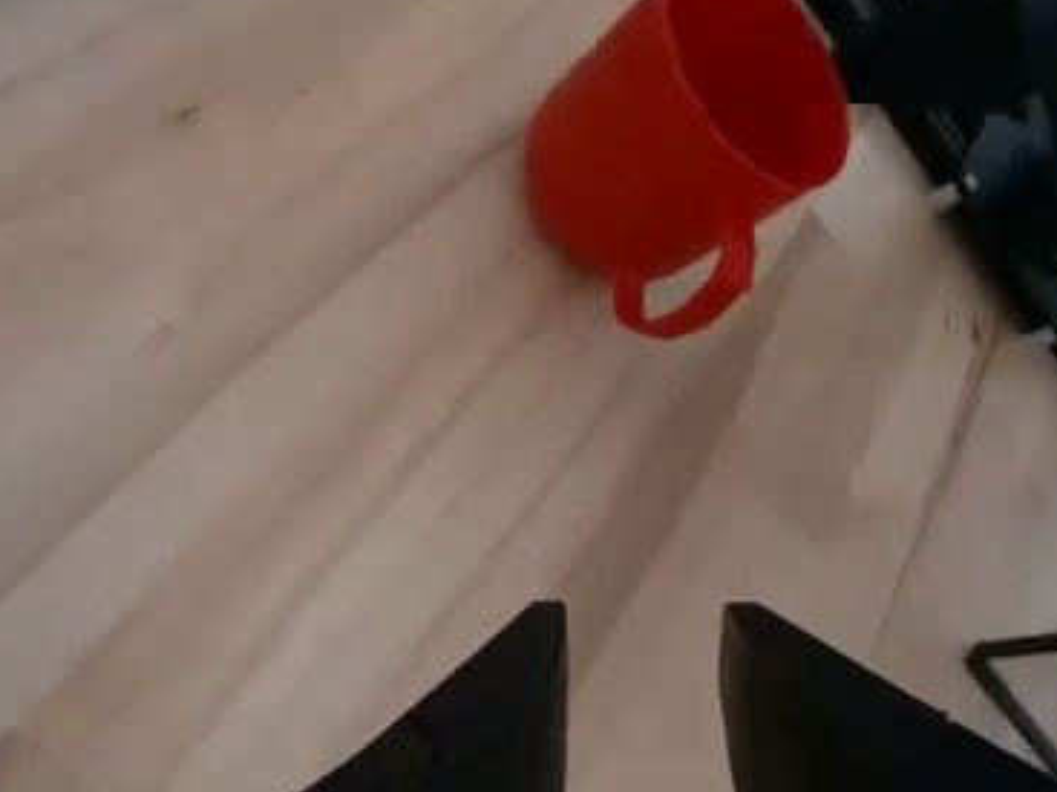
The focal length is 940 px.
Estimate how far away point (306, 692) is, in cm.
26.0
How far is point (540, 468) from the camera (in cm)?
32.8
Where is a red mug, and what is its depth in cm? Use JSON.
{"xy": [689, 128], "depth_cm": 28.4}
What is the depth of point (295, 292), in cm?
28.8
